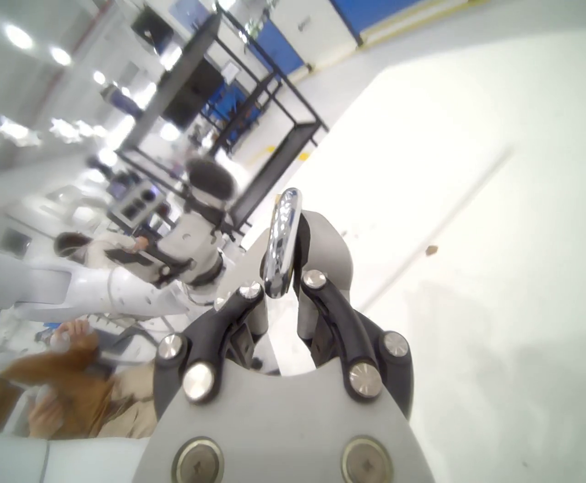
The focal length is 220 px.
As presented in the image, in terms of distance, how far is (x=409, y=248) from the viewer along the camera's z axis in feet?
0.837

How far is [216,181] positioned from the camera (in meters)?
0.227

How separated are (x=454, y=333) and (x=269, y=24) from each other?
4.168 meters

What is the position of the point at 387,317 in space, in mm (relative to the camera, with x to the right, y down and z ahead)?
(100, 93, 234)

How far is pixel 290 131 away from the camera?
1.446 m

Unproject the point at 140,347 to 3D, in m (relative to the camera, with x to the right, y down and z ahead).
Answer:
(-1.742, 1.330, 2.394)

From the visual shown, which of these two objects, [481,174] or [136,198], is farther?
[136,198]

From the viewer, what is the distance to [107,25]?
145.79 inches

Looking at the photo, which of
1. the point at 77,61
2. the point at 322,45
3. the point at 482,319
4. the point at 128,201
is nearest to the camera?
the point at 482,319

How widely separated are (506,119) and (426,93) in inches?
6.61

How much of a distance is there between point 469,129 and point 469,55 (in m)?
0.185

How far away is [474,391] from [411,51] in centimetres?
229.0

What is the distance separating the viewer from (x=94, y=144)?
16.082ft

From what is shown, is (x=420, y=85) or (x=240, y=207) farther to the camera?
(x=240, y=207)

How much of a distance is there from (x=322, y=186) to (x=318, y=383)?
42.1cm

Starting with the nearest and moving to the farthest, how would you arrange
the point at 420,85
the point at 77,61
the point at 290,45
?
the point at 420,85, the point at 290,45, the point at 77,61

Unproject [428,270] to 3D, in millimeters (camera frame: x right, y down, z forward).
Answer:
(141, 41, 228)

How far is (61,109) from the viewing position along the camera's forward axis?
14.278 feet

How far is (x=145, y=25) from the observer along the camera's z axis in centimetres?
316.2

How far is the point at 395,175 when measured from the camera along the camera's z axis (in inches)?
12.91

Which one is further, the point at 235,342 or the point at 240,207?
the point at 240,207

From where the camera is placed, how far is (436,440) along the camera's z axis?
0.156 meters

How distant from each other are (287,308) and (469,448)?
249 millimetres
